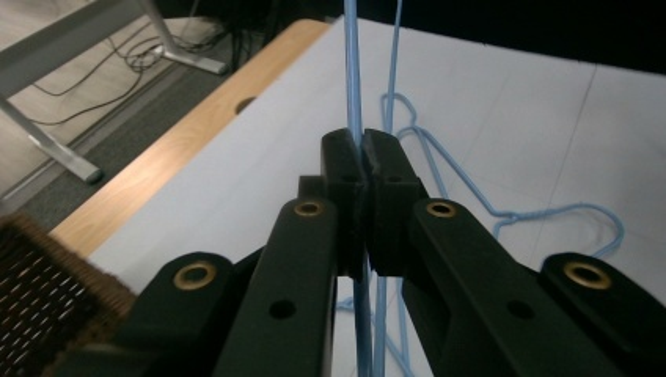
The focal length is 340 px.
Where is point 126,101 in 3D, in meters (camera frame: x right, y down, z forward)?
(-1.013, -0.429, 1.662)

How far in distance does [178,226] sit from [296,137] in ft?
0.57

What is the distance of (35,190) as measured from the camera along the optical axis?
1.37 meters

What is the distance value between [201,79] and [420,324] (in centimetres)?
184.7

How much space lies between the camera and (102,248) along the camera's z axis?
367 millimetres

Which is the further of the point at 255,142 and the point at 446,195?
the point at 255,142

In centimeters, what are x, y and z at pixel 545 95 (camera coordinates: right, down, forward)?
(26.9, -11.9, 42.8)

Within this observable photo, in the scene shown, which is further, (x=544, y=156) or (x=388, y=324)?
(x=544, y=156)

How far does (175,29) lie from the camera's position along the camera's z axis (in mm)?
1986

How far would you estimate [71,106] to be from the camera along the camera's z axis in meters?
1.69

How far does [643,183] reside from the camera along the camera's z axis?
0.34 m

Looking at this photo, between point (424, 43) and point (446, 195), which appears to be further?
point (424, 43)

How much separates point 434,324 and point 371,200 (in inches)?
1.28

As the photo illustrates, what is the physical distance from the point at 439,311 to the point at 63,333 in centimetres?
37.3

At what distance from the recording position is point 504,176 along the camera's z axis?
14.36 inches

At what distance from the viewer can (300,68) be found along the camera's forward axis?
524 millimetres

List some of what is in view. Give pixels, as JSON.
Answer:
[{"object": "wire", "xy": [351, 71]}]

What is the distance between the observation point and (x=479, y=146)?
1.289 ft
